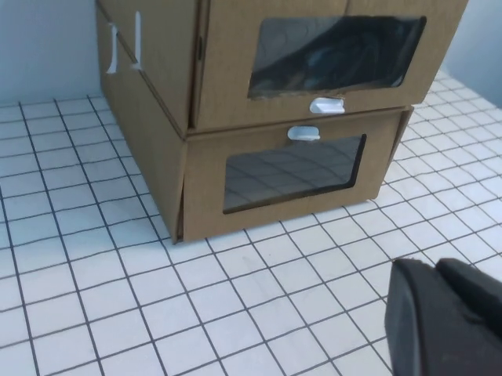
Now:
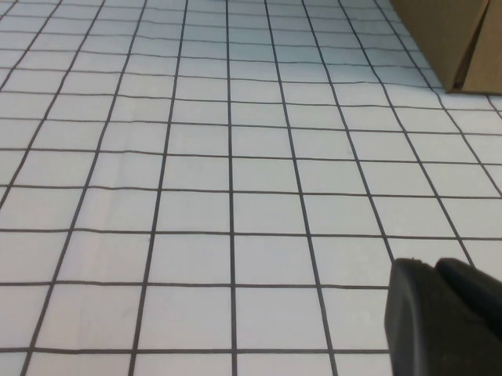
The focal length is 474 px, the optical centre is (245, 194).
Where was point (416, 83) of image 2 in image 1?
[147, 238]
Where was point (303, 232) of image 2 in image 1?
out of view
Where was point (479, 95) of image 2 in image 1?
[200, 240]
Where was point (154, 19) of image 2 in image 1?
out of view
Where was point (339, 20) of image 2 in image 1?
[73, 167]
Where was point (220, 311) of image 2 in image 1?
out of view
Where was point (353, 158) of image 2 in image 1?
[93, 358]
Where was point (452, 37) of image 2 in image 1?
[167, 199]
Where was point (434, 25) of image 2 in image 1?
[153, 179]
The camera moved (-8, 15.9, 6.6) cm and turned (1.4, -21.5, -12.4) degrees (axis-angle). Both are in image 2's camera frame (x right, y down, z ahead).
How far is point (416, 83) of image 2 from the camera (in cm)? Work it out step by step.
Same point in image 1: (147, 238)
Lens distortion: small
Corrected for the turn = (147, 238) rotated by (-1.4, 21.5, 12.4) degrees = (317, 247)
Parallax in y = 247 − 83 = 164 px
Pixels from centre = 247 − 194 = 53 px
Depth = (focal length × move down − pixels from centre × move ahead) ÷ parallax = (474 × 15.9 − 53 × 6.6) ÷ 164 = (7536.6 − 349.8) ÷ 164 = 7186.8 ÷ 164 = 43.8 cm
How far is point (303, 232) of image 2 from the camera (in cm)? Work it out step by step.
Same point in image 1: out of view, so can't triangulate
Depth by eye ≈ 29.1 cm
